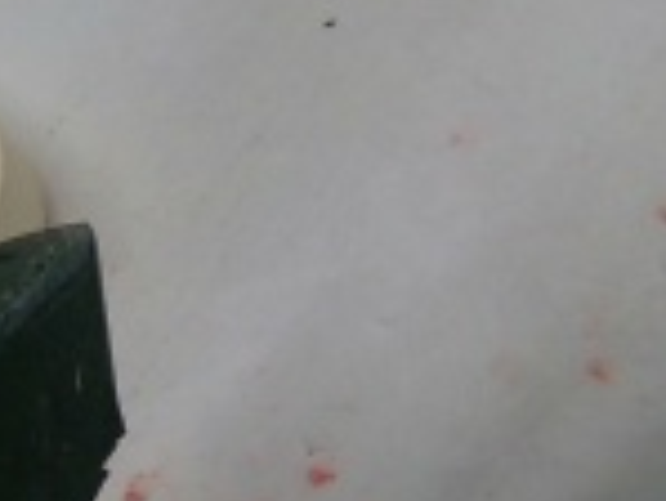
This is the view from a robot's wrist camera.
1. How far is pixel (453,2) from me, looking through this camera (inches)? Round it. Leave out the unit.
8
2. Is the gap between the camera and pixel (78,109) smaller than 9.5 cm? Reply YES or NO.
NO
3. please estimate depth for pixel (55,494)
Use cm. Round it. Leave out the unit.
9
